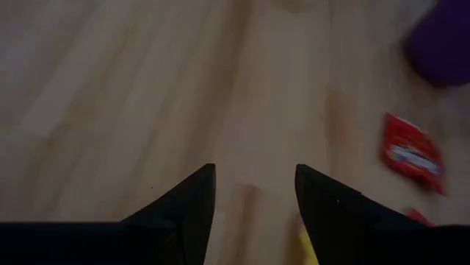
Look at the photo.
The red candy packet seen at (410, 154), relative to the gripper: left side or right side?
right

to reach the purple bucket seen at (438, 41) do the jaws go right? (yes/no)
Yes

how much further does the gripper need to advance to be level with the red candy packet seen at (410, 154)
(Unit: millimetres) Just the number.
144

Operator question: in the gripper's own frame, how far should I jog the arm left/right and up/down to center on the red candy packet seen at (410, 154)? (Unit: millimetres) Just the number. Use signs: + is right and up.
(183, -56)

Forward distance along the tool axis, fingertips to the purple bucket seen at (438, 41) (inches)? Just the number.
9.5

